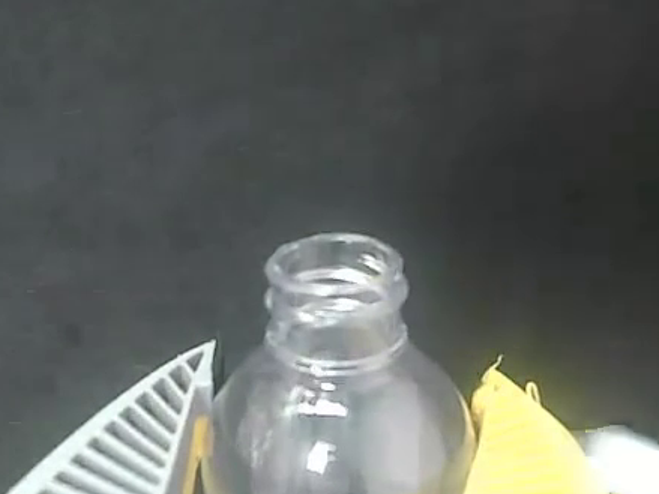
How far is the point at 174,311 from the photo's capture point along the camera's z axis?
203 mm

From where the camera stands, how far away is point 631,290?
0.633 feet

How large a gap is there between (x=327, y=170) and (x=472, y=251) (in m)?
0.046

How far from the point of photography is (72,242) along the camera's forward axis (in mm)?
201

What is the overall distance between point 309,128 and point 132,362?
89 millimetres

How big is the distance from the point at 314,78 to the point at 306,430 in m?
0.107

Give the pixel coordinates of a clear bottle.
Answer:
(337, 412)

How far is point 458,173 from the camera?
7.44 inches

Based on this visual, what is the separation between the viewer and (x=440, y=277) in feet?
0.640

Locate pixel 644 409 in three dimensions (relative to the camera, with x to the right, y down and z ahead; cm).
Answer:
(9.1, 4.7, 20.0)

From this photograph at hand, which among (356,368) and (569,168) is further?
(569,168)

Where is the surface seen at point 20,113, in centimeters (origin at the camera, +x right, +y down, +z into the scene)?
(-8.8, -3.8, 19.4)

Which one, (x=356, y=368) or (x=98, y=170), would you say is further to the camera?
(x=98, y=170)

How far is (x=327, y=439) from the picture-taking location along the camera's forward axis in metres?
0.108

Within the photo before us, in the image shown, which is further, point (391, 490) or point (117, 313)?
point (117, 313)

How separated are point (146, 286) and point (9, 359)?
0.169 ft

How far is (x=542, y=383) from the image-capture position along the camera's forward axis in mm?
200

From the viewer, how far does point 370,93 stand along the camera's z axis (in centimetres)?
18.6
